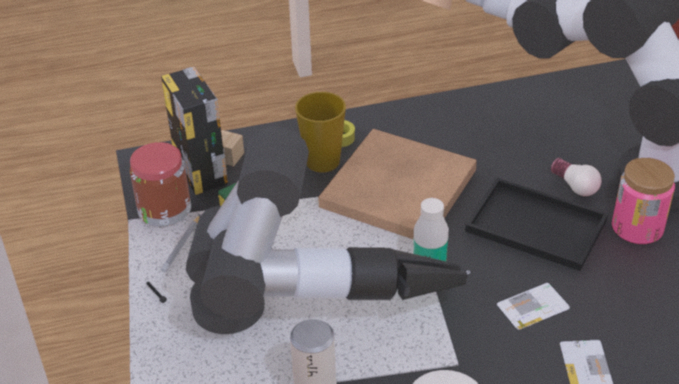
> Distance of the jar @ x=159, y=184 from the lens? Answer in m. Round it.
1.5
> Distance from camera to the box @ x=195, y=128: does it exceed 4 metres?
No
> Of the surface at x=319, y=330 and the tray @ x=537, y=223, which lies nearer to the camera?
surface at x=319, y=330
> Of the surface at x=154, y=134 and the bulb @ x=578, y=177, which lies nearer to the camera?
bulb @ x=578, y=177
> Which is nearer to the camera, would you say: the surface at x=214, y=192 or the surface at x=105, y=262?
surface at x=214, y=192
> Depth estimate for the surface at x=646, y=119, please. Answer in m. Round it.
1.5
